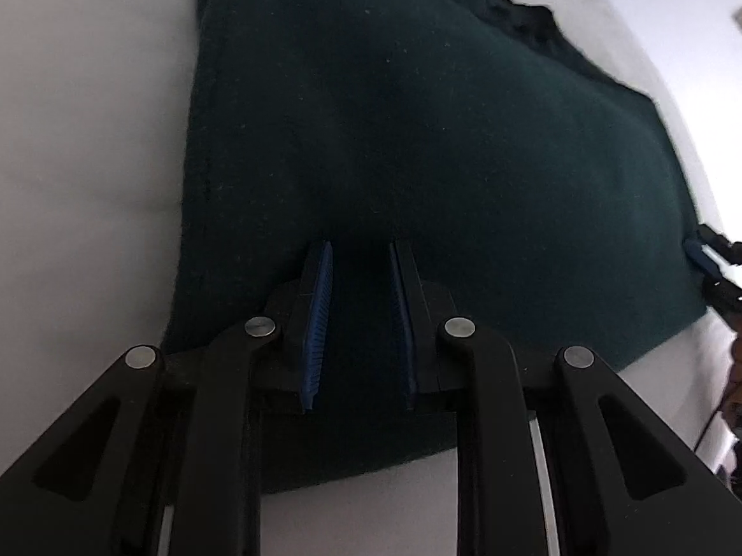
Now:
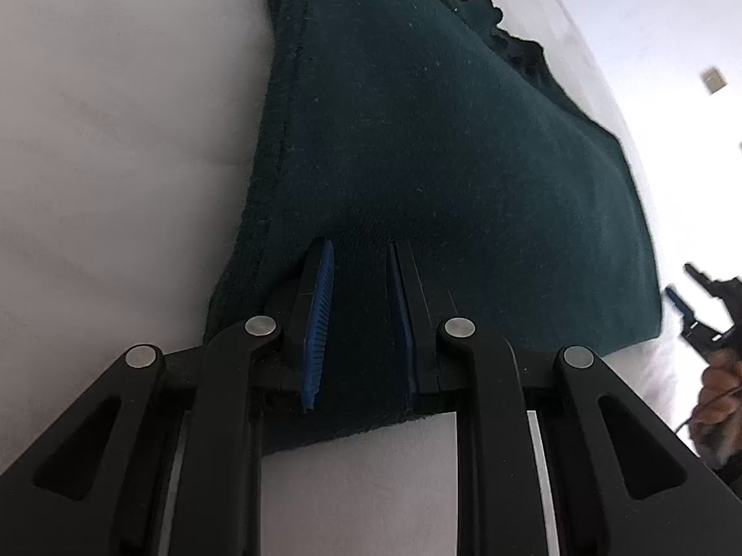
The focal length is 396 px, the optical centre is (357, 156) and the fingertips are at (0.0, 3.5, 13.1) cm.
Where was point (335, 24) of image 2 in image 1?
[266, 36]
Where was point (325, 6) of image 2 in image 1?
[252, 18]
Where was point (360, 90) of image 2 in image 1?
[299, 104]
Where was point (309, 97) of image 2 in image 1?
[235, 125]
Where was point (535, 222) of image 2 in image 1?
[542, 218]
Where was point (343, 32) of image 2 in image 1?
[277, 42]
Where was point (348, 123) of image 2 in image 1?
[285, 144]
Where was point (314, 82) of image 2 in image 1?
[238, 107]
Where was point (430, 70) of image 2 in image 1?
[395, 62]
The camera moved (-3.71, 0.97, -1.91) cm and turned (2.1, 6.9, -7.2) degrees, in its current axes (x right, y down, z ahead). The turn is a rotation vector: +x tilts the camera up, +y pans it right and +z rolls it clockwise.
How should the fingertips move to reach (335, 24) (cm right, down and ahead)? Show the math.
In image 1: (266, 36)
Lens distortion: small
With the camera's turn undone = (266, 36) rotated by (-2.1, -6.9, 7.2) degrees = (231, 34)
Disparity in x = 231 - 335 = -104 px
Pixels from centre = 231 - 357 = -126 px
Depth = (focal length * move right - pixels from centre * move ahead) / disparity = (396 * (-3.71) - (-126) * (-1.91)) / (-104) = (-1469.16 - 240.66) / (-104) = -1709.82 / (-104) = 16.4 cm
Right of the camera: about -0.9 cm
Down from the camera: about -5.7 cm
From the fingertips = (right, down, depth) - fingertips = (-0.9, -5.7, 16.4) - (0.0, 3.5, 13.1) = (-0.9, -9.2, 3.3) cm
Between the fingers? no
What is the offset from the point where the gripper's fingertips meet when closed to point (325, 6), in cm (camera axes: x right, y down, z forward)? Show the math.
In image 1: (252, 18)
Lens distortion: small
With the camera's turn undone = (252, 18) rotated by (-2.1, -6.9, 7.2) degrees = (219, 14)
Disparity in x = 219 - 325 = -106 px
Pixels from centre = 219 - 357 = -138 px
Depth = (focal length * move right - pixels from centre * move ahead) / disparity = (396 * (-3.71) - (-138) * (-1.91)) / (-106) = (-1469.16 - 263.58) / (-106) = -1732.74 / (-106) = 16.3 cm
Right of the camera: about -1.4 cm
Down from the camera: about -6.5 cm
From the fingertips = (right, down, depth) - fingertips = (-1.4, -6.5, 16.3) - (0.0, 3.5, 13.1) = (-1.4, -10.0, 3.2) cm
Between the fingers? no
